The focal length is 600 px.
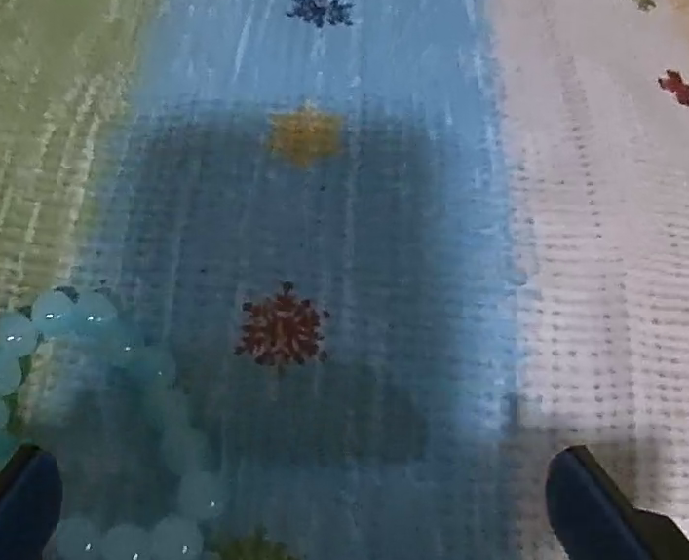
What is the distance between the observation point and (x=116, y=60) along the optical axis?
0.585ft

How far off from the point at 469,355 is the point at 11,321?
0.381 ft

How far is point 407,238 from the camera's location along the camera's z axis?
15.7 centimetres

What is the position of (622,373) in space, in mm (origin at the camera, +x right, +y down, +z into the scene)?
(73, 24, 144)

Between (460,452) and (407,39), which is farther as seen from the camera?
(407,39)

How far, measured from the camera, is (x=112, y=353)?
136 mm

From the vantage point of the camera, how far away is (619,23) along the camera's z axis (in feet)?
0.702

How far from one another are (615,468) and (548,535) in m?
0.024

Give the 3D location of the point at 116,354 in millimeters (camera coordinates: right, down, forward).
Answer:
(-54, 18, 136)

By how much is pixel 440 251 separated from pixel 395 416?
4.6 centimetres

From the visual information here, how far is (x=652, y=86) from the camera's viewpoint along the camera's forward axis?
198 millimetres

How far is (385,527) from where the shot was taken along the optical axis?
123 mm

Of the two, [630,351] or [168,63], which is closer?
[630,351]

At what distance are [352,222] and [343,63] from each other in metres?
0.060

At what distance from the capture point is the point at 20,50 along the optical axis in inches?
7.03

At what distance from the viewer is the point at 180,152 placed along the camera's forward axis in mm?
164

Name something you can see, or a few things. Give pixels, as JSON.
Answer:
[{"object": "pale blue bead bracelet", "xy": [83, 408]}]

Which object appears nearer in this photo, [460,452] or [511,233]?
[460,452]
